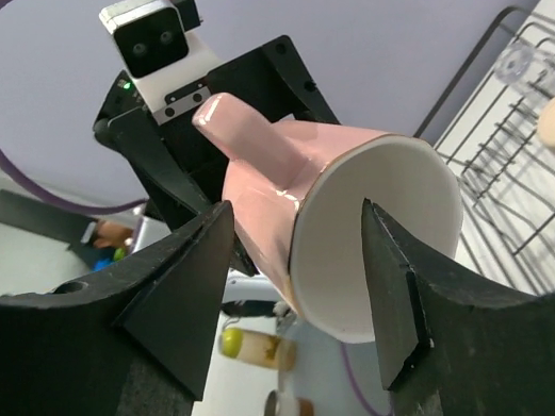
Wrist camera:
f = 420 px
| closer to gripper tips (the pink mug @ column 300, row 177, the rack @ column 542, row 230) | pink mug |
